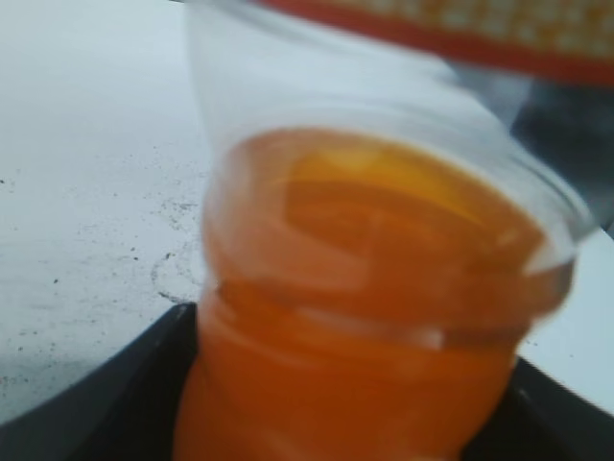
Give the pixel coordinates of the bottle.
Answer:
(365, 288)

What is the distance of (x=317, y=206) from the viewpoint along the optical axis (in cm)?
22.6

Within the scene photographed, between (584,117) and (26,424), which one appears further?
(584,117)

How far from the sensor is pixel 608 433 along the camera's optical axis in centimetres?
6.8

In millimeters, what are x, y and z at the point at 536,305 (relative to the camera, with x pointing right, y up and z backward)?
(96, -38, -199)

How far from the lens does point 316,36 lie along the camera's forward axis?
0.342m

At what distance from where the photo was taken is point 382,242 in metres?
0.213

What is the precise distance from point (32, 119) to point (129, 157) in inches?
2.27

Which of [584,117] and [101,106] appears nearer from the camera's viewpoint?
[101,106]

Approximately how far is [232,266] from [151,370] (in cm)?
9.2

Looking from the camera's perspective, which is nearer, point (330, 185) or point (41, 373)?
point (41, 373)

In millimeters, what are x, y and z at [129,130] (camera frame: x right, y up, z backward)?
(-94, 45, -252)

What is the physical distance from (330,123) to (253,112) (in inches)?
1.95

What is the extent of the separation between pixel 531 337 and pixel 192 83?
258 mm

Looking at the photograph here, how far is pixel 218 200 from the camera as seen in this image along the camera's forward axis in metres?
0.216

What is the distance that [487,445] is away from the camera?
0.289ft

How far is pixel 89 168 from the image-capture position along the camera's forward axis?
0.215 meters

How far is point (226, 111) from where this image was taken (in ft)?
0.978
